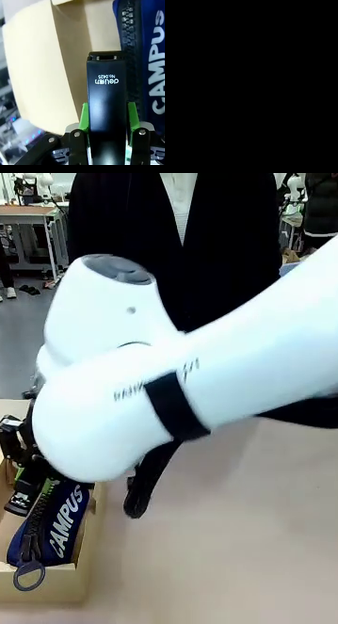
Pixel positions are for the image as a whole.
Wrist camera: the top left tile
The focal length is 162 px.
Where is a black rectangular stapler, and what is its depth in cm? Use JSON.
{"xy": [106, 92], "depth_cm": 11.4}
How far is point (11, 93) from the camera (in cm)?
198.4
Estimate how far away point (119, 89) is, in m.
0.114
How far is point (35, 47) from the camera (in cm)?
26.6
